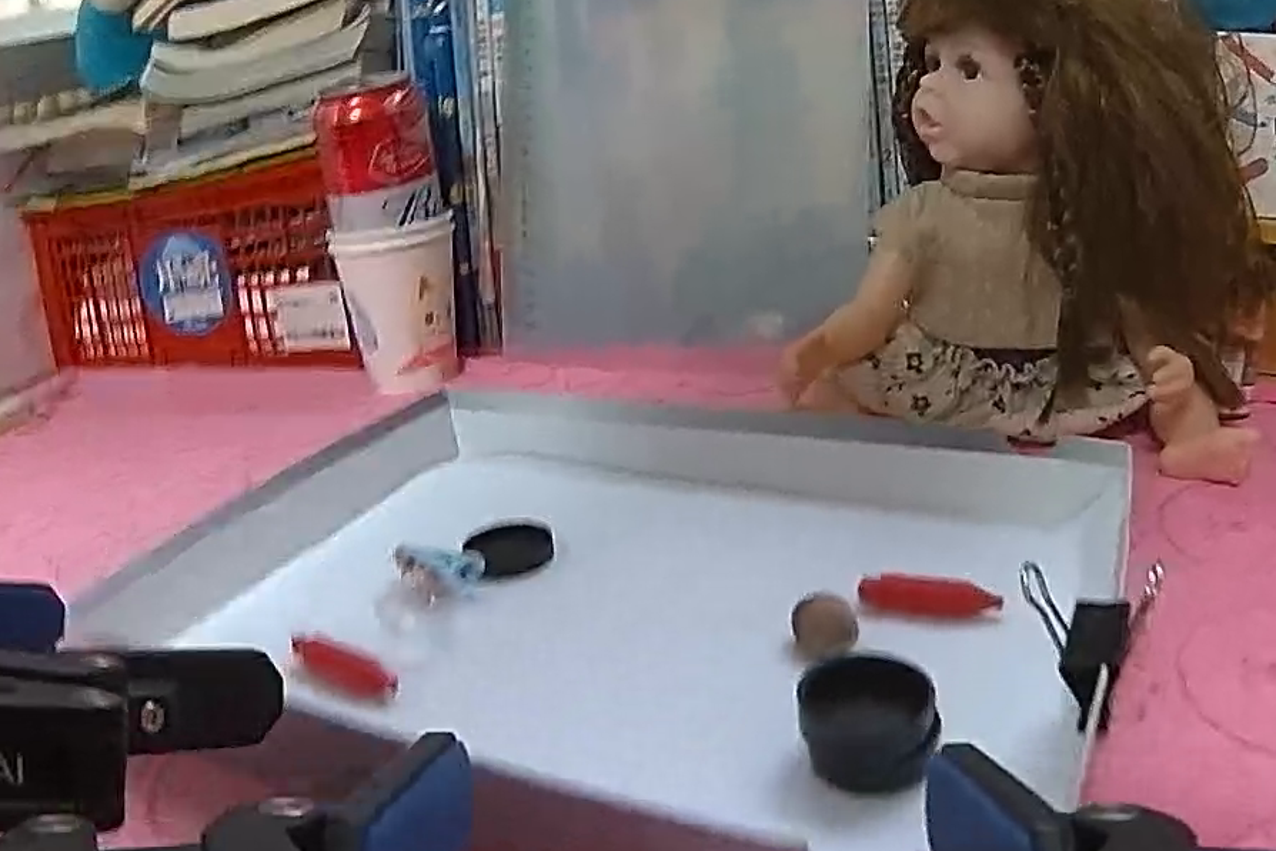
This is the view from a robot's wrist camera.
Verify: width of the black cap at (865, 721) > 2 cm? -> yes
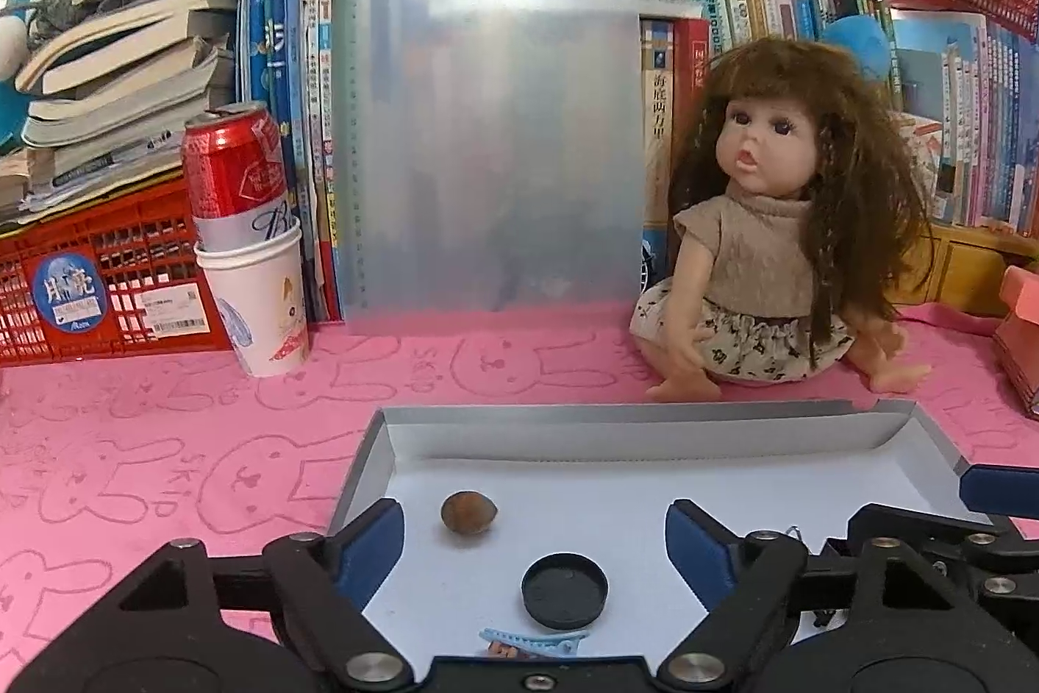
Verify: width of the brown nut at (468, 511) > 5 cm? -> no
